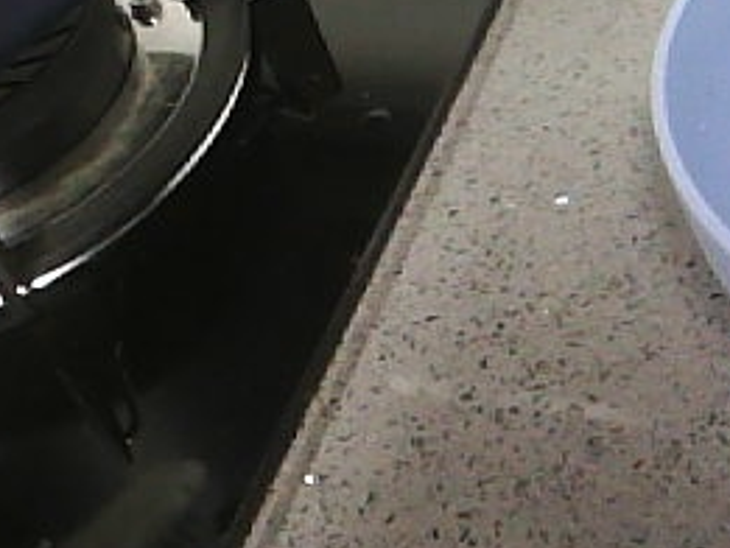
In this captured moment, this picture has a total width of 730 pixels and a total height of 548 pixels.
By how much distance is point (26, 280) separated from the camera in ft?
1.20

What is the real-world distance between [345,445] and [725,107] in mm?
116

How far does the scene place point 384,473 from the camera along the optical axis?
31.2cm

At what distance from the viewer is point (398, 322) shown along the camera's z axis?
0.34m

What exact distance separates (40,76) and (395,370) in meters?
0.12

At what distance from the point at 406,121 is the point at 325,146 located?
2.3cm

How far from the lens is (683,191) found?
243 mm

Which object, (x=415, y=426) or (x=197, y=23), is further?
(x=197, y=23)

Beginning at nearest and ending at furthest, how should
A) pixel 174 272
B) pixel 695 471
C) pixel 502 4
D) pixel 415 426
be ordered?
pixel 695 471, pixel 415 426, pixel 174 272, pixel 502 4

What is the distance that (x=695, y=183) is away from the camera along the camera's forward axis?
10.43 inches

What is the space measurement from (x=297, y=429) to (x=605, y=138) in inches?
4.46

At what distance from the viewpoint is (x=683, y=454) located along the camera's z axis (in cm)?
29.3

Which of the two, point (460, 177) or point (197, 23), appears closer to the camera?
point (460, 177)

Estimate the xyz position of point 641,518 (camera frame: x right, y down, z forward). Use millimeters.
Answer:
(58, 51, 287)

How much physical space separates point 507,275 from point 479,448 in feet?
0.17

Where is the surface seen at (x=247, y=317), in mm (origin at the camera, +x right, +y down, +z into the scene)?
(-28, 10, 348)

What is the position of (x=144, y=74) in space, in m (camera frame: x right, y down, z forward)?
(-0.063, -0.058, 0.404)

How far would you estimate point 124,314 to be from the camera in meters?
0.36

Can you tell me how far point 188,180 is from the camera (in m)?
0.38

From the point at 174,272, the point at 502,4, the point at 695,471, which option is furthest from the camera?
the point at 502,4

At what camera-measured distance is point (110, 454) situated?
1.085 ft

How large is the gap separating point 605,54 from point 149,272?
13.9 centimetres
